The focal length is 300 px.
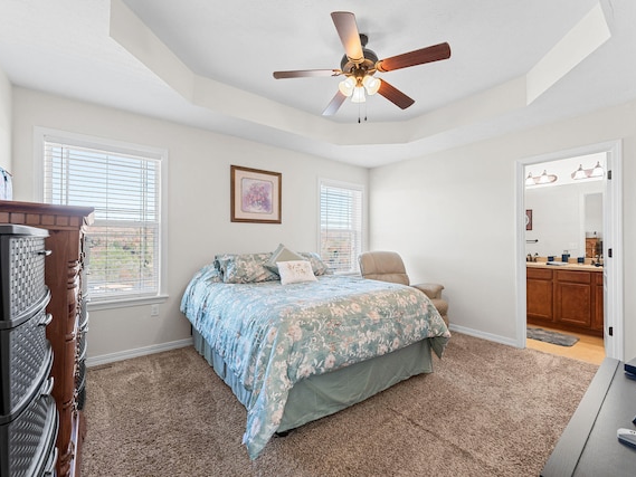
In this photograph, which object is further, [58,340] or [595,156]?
[595,156]

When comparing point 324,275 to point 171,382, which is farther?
point 324,275

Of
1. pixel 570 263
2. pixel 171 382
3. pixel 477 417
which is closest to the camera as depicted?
pixel 477 417

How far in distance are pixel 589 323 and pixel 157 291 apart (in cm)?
526

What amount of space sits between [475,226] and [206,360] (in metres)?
3.50

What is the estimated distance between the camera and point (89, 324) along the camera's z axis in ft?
9.71

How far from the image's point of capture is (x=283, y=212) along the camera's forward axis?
13.9 feet

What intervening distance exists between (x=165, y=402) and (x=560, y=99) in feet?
13.7

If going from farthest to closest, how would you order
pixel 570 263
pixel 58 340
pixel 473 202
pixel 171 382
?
1. pixel 570 263
2. pixel 473 202
3. pixel 171 382
4. pixel 58 340

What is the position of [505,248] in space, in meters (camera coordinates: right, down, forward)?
(2.23, 0.12, 3.49)

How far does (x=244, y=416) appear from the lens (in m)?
2.11

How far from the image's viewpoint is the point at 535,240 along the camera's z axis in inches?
193

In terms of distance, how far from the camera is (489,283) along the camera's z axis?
3658 millimetres

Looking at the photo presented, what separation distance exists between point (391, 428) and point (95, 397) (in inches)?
87.8

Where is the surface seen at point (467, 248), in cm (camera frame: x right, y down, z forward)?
(197, 13, 387)

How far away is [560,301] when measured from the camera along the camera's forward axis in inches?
159

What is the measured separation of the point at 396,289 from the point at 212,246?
2230mm

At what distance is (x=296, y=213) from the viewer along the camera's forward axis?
435 cm

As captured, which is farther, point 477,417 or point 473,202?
point 473,202

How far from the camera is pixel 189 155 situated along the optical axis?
11.5ft

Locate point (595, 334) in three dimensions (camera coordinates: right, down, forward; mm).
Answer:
(3586, 1241, 3751)

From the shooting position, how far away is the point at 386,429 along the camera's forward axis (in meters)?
1.93

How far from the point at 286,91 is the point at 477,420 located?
3.32 meters
